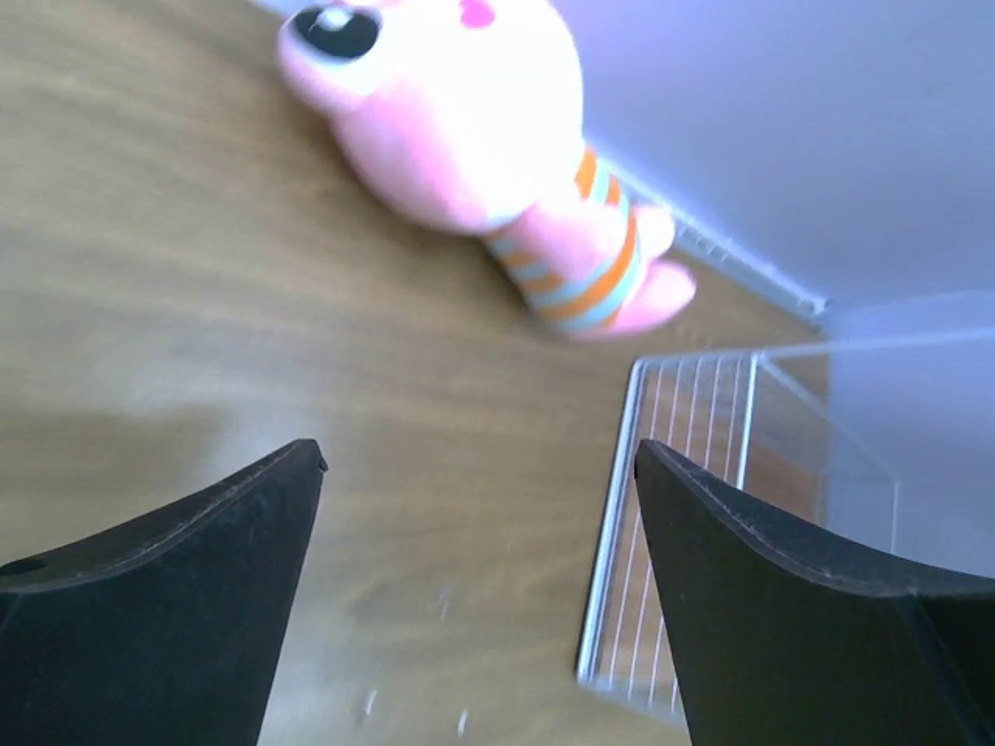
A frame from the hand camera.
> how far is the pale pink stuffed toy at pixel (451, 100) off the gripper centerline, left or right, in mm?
10 mm to the left, roughly.
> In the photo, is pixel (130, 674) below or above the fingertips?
Pixel (130, 674) appears below the fingertips in the photo.
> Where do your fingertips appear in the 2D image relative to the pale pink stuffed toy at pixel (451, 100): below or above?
In the 2D image, the fingertips are below the pale pink stuffed toy at pixel (451, 100).
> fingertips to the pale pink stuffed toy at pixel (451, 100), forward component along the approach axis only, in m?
Close to 0.120 m.
